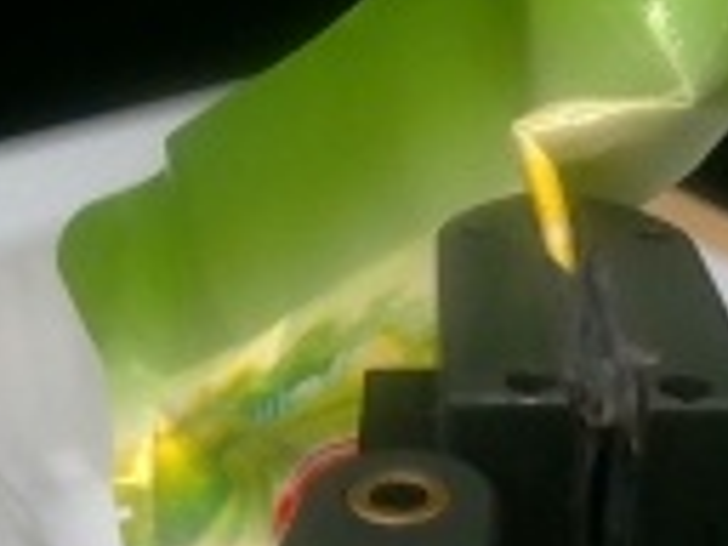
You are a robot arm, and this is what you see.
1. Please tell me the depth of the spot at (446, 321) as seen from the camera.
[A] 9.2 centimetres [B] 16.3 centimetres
A
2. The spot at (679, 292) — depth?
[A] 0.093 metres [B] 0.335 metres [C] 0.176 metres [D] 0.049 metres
A
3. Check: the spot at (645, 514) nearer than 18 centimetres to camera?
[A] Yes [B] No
A
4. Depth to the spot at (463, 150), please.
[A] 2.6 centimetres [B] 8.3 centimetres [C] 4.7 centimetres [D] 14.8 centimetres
D
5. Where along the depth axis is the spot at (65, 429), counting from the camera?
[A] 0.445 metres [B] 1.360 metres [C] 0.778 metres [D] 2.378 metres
A
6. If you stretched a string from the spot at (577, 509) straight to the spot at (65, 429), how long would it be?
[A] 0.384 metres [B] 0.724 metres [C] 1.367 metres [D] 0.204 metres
A
